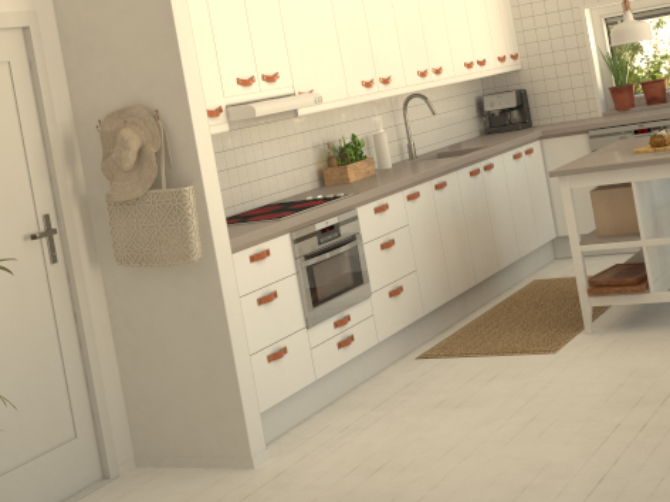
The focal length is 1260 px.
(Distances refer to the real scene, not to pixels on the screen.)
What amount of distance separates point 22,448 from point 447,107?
4947 millimetres

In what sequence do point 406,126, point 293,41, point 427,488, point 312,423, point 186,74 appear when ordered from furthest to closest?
1. point 406,126
2. point 293,41
3. point 312,423
4. point 186,74
5. point 427,488

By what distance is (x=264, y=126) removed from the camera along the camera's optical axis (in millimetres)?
6811

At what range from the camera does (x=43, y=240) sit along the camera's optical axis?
17.0 feet

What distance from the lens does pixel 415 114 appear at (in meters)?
8.59

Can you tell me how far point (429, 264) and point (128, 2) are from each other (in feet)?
8.85

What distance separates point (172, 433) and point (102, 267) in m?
0.77

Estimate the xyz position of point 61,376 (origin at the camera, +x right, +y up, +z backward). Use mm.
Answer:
(-1139, -527, -5235)

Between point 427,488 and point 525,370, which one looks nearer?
point 427,488

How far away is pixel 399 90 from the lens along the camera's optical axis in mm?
7605

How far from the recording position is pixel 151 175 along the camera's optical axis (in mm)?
5150

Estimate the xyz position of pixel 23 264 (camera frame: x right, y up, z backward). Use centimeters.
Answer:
(-127, -6, -507)

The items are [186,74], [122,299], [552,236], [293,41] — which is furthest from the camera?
[552,236]

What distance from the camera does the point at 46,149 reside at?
523cm

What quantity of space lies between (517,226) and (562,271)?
0.50 metres

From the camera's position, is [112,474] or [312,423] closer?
[112,474]

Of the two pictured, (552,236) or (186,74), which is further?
(552,236)

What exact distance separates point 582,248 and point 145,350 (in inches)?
97.4

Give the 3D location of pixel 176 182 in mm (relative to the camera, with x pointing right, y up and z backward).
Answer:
(-655, 283, -5189)

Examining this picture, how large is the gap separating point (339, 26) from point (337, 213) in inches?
50.1

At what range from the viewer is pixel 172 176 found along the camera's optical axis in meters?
5.19

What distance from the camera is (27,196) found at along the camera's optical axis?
513 centimetres

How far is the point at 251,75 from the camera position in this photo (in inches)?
240
